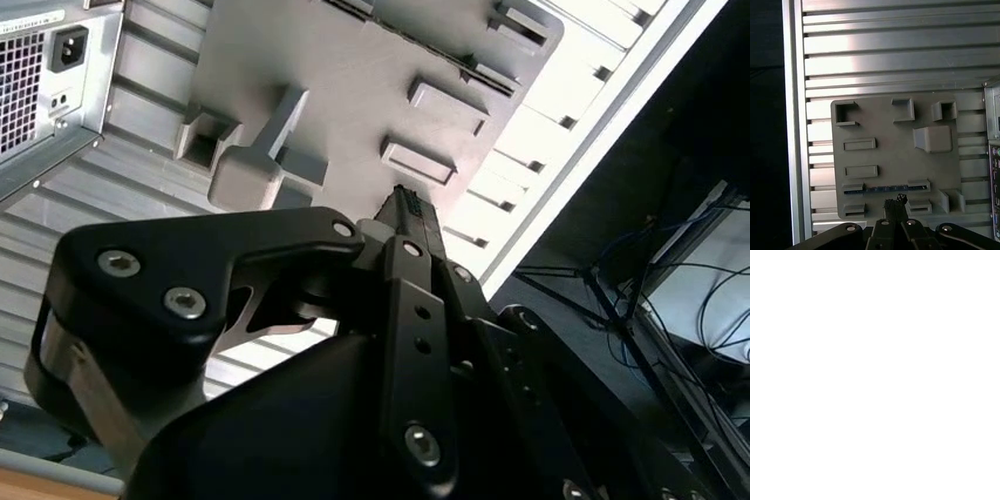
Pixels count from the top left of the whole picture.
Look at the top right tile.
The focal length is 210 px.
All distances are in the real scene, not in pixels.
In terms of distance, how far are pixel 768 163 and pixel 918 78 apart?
1096 mm

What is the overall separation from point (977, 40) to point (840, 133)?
296 millimetres

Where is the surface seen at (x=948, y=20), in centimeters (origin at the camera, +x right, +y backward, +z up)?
(13.2, -36.9, 18.9)

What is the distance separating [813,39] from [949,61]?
0.818ft

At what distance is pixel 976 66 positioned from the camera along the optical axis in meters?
0.364

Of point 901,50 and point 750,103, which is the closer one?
point 901,50

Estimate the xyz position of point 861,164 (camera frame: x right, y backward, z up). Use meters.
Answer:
(-0.023, -0.358, -0.069)

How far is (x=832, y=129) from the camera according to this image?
0.365m

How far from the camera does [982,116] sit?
35.9 cm

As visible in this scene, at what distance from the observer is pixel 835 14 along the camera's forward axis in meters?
0.380

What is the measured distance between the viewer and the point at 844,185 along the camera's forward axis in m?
0.353

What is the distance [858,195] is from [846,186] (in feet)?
0.090

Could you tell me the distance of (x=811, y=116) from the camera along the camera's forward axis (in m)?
0.374

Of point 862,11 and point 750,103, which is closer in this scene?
point 862,11

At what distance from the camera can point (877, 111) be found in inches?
14.25

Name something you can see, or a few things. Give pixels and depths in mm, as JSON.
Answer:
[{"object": "grey fixture plate", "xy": [892, 157], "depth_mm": 357}, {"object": "slatted table", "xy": [872, 52], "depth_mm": 374}]

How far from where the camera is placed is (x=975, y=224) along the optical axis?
1.155ft

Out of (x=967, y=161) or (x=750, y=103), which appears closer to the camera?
(x=967, y=161)
